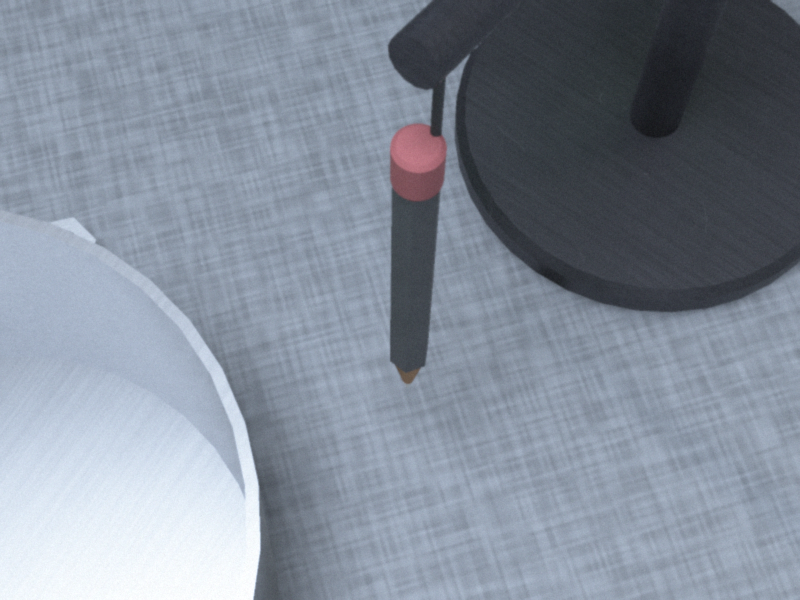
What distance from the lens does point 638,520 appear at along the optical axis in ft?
1.319

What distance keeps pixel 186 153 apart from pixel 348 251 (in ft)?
0.214

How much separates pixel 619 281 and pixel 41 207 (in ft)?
0.618

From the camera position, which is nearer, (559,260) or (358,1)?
(559,260)

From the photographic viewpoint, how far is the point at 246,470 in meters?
0.309

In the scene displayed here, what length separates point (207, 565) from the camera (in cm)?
39.1

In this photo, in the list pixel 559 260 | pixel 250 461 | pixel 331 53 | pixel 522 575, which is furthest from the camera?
pixel 331 53

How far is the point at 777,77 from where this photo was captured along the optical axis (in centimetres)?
44.8

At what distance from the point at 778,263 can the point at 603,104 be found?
77 mm

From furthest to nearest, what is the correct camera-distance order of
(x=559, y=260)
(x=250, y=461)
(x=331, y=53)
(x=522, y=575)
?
(x=331, y=53), (x=559, y=260), (x=522, y=575), (x=250, y=461)

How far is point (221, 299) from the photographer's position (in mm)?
429

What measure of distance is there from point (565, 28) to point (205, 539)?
20.6 centimetres

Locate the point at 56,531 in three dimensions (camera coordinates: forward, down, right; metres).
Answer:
(0.395, 0.068, -0.100)

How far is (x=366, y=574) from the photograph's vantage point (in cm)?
39.5

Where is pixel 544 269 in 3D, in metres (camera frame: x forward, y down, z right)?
(0.425, -0.010, 0.046)

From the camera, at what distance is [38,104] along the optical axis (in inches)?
18.00

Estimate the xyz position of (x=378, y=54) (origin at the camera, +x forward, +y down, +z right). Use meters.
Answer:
(0.467, -0.085, -0.007)

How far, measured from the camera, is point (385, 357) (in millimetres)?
422

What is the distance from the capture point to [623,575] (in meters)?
0.395

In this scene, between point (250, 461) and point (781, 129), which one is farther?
point (781, 129)

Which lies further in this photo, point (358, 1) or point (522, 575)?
point (358, 1)

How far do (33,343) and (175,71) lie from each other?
113 mm

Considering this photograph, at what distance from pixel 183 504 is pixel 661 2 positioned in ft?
0.757
